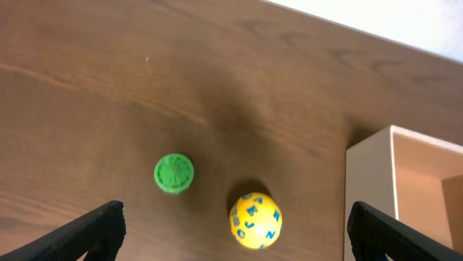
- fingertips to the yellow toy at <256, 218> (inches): 7
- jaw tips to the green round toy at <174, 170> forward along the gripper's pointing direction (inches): 7
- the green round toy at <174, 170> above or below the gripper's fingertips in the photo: above
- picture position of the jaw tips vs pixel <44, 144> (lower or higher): lower
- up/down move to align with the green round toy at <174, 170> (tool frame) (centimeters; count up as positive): -11
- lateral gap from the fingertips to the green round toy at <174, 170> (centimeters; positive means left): +8
